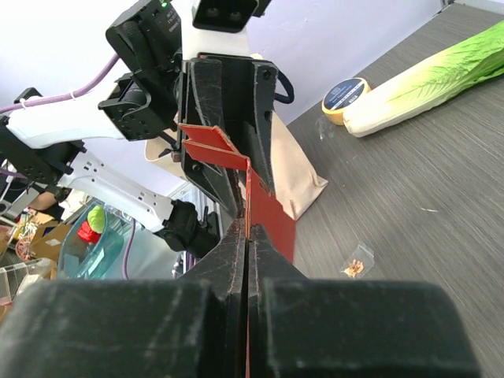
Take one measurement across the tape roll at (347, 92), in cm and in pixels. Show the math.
Real size ≈ 11.1 cm
Opposite edges: (328, 118), (359, 78)
Apparent size = √((359 − 328)² + (118 − 78)²) = 51 px
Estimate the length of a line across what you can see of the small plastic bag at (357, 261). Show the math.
Real size ≈ 3.5 cm
Opposite edges: (350, 256), (369, 270)
Apparent size = √((369 − 350)² + (270 − 256)²) = 24 px
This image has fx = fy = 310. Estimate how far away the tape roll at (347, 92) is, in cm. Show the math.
Distance from the camera = focal length × real size / apparent size = 310 × 11.1 / 51 = 67.5 cm
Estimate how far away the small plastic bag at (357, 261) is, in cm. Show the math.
Distance from the camera = focal length × real size / apparent size = 310 × 3.5 / 24 = 45.2 cm
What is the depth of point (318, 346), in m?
0.030
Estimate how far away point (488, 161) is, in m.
0.437
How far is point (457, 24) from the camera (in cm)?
64.0
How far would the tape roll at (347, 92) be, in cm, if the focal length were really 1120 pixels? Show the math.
Distance from the camera = focal length × real size / apparent size = 1120 × 11.1 / 51 = 243.8 cm
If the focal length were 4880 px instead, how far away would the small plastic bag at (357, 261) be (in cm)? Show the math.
Distance from the camera = focal length × real size / apparent size = 4880 × 3.5 / 24 = 711.7 cm
